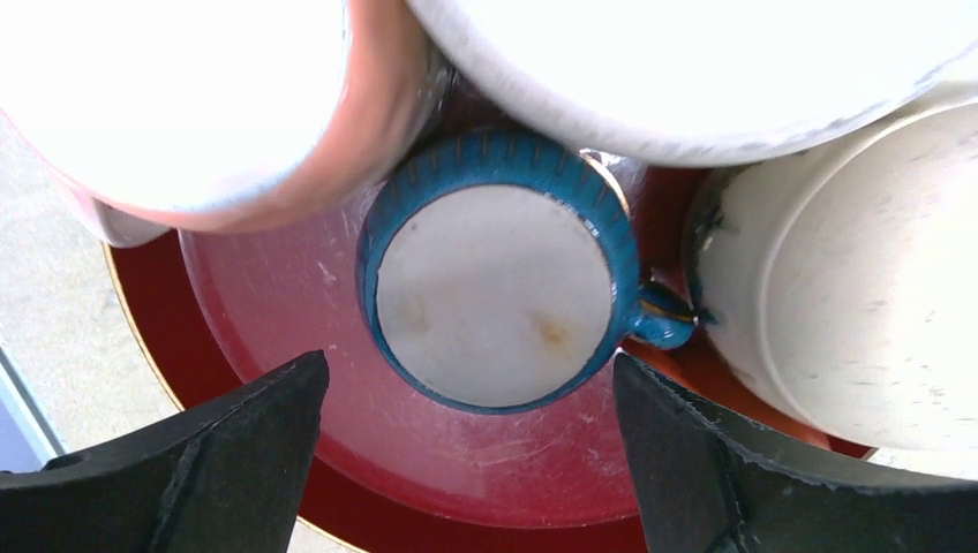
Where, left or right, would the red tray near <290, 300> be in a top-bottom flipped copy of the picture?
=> Left
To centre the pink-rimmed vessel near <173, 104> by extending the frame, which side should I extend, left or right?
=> Left
